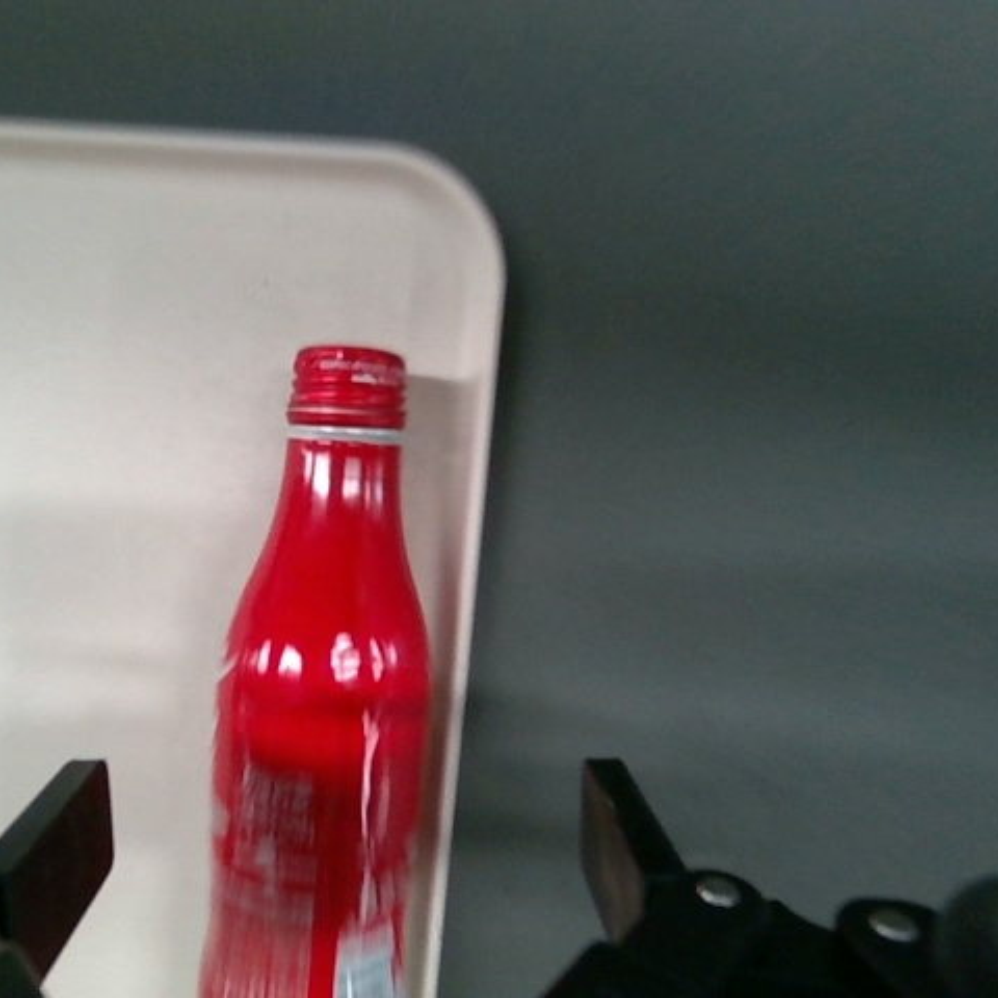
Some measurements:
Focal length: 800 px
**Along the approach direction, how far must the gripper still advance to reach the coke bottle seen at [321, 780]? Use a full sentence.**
Looking down the gripper's axis, the fingertips are behind the coke bottle seen at [321, 780] by 4.4 cm.

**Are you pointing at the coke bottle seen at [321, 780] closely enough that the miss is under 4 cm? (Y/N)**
Y.

